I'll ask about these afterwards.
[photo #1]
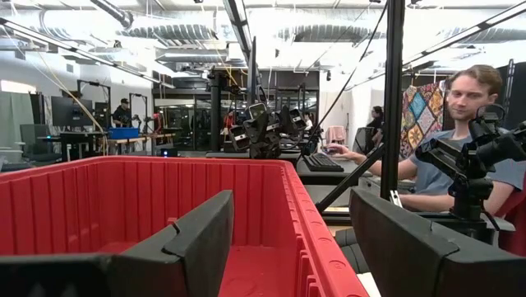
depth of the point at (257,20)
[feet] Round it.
Approx. 14 ft.
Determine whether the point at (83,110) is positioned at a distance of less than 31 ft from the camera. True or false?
True.
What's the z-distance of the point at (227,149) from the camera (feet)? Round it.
Approx. 4 ft.
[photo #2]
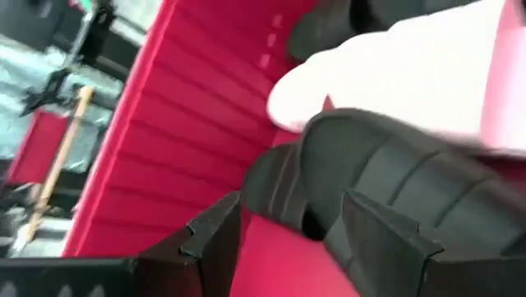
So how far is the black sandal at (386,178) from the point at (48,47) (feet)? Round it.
Approx. 9 ft.
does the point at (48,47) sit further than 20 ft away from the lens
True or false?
False.
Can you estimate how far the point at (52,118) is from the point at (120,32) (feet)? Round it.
Approx. 3 ft.
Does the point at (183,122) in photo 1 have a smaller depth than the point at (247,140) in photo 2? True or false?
False.
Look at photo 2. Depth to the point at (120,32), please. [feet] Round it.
Approx. 8 ft.
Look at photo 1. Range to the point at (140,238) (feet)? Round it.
Approx. 2 ft.
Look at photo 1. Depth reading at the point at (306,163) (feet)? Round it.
Approx. 5 ft.
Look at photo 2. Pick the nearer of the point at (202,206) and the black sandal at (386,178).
The black sandal at (386,178).
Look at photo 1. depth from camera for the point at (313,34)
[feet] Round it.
Approx. 15 ft.
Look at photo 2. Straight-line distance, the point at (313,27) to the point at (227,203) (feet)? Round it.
Approx. 1 ft.
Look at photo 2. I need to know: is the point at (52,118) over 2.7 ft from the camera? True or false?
True.
